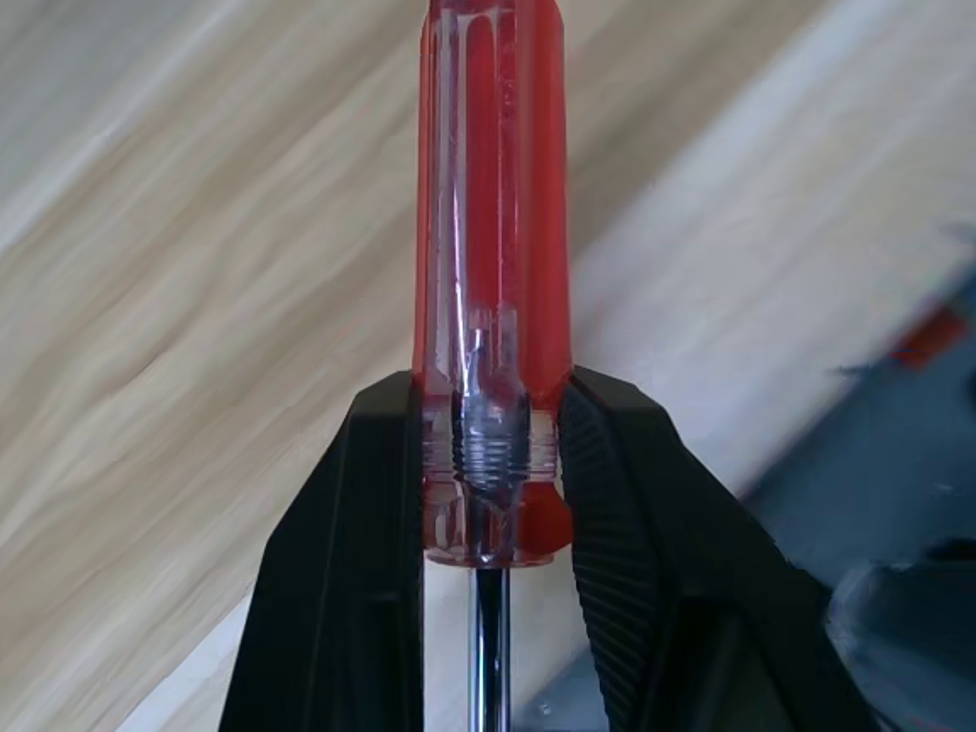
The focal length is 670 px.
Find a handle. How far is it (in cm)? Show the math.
Location: (492, 209)
Opposite edges: (417, 270), (566, 270)
Size in the image = 566 - 417 = 149 px
Actual size ≈ 2.3 cm
Distance from the camera = focal length * actual size / size in the image = 670 * 2.3 / 149 = 10.3 cm
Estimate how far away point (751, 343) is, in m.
0.134
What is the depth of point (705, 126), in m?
0.146
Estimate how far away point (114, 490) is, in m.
0.175
